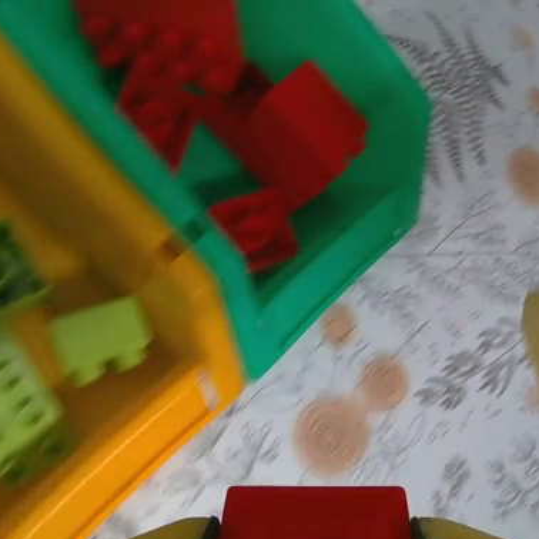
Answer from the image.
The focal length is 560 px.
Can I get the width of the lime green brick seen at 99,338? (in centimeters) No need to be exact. 3 cm
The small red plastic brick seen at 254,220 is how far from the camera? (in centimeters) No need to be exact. 24 cm
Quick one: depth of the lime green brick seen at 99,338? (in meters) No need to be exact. 0.20 m
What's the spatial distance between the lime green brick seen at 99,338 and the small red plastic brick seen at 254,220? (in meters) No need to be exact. 0.09 m
